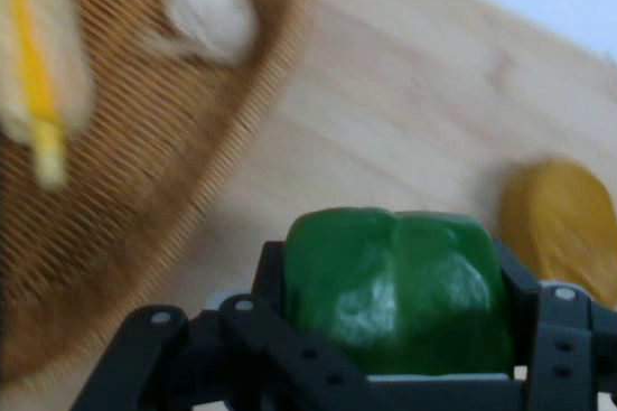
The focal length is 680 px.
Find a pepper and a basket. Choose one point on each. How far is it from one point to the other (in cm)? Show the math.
Pepper: pixel (393, 288), depth: about 15.4 cm
Basket: pixel (133, 205), depth: about 39.0 cm
Gap across the image: about 10.7 cm
Depth gap = 39.0 - 15.4 = 23.6 cm
Straight-line distance = sqrt(gap across the image^2 + depth gap^2) = sqrt(10.7^2 + 23.6^2) = 25.9 cm
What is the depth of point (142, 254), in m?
0.370
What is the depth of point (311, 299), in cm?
15.7
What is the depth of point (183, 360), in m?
0.135
